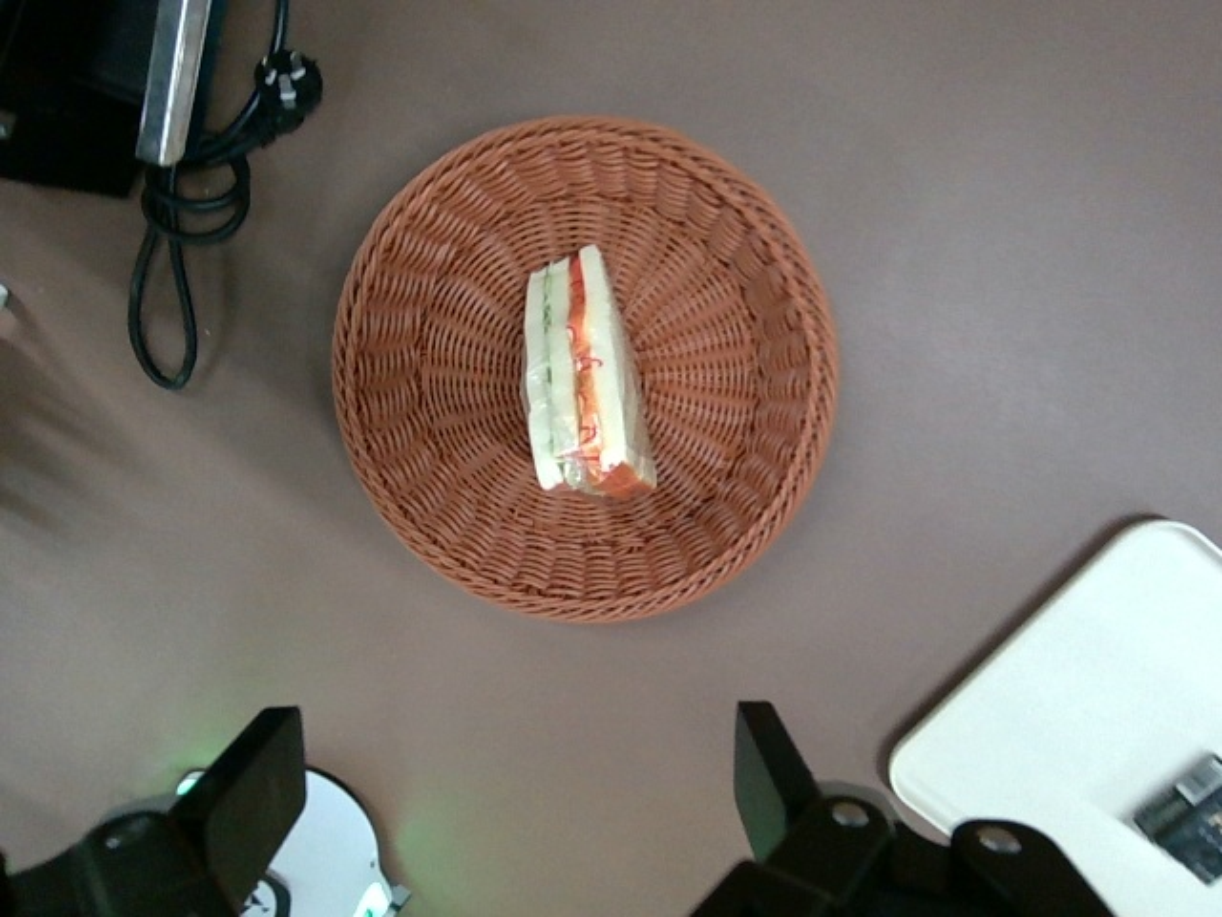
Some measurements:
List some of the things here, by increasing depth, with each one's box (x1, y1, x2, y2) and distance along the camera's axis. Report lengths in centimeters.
- wrapped sandwich: [525, 246, 657, 497]; 37.3 cm
- black power cord: [128, 0, 323, 390]; 41.8 cm
- brown wicker basket: [334, 118, 836, 623]; 44.6 cm
- white plastic tray: [890, 522, 1222, 917]; 50.4 cm

